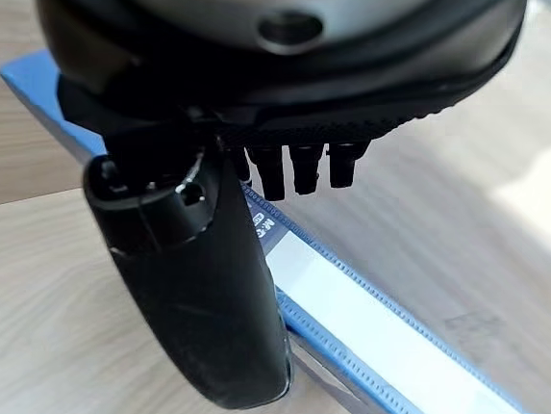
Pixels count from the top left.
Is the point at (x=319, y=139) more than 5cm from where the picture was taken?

Yes

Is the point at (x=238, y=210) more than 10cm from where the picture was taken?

No

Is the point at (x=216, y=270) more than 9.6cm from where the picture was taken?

No

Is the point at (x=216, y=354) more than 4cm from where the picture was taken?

Yes

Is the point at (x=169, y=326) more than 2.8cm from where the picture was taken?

Yes

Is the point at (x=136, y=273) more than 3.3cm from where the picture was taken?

Yes

